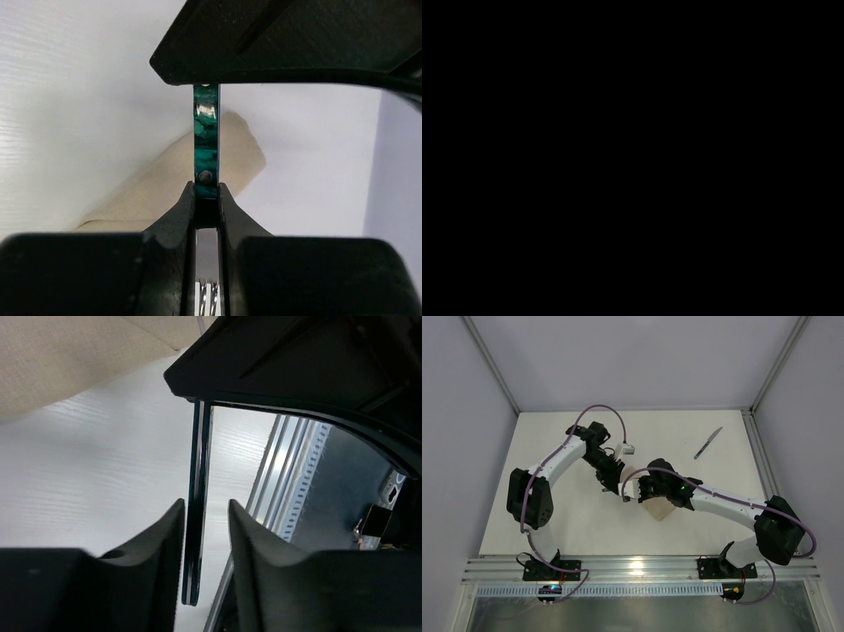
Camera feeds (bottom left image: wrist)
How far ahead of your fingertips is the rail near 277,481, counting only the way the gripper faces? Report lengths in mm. around 164 mm
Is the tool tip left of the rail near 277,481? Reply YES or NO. YES
